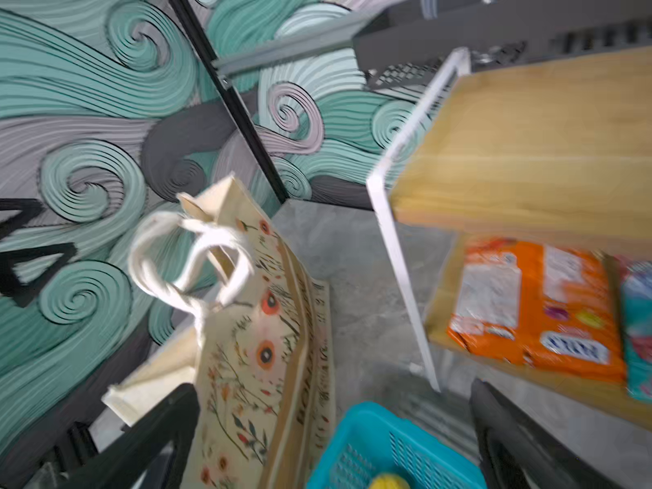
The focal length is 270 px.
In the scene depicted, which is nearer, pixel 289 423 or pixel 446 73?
pixel 446 73

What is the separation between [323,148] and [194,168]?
1.108ft

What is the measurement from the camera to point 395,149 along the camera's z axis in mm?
185

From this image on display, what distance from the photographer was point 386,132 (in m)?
0.583

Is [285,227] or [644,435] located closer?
[644,435]

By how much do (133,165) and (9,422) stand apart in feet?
1.693

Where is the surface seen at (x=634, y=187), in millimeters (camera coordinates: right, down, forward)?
(154, -27, 134)

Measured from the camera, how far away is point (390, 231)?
0.646ft

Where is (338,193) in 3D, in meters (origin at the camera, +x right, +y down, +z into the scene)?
(0.040, -0.139, 0.798)

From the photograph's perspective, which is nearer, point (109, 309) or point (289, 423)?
point (289, 423)

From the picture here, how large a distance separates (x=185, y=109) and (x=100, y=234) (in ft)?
1.085

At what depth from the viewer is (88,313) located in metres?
0.603

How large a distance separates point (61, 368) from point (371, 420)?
0.657 metres

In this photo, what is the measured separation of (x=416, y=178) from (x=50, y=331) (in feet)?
2.433

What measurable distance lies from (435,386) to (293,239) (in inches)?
19.38

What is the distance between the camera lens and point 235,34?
61.2 cm

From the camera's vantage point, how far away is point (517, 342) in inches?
9.83

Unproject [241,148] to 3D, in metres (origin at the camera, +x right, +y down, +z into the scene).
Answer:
(-0.246, -0.266, 0.813)

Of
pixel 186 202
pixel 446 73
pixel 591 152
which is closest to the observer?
pixel 591 152

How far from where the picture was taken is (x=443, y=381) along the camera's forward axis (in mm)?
410

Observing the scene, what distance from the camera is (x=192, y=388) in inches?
3.54

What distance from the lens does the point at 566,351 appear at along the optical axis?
23.1 centimetres

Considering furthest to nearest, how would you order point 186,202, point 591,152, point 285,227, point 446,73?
point 285,227 > point 186,202 > point 446,73 > point 591,152
